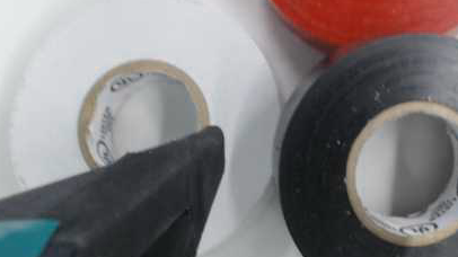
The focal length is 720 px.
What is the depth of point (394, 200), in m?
0.207
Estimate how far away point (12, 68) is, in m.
0.219
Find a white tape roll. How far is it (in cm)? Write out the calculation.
Location: (147, 67)
Edges: (29, 64), (271, 152)
Span in the image = sqrt((271 - 29)**2 + (152 - 64)**2) = 258 px
Physical span ~ 7.2 cm
Depth = focal length * physical span / span in the image = 720 * 7.2 / 258 = 20.1 cm
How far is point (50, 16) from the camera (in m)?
0.221
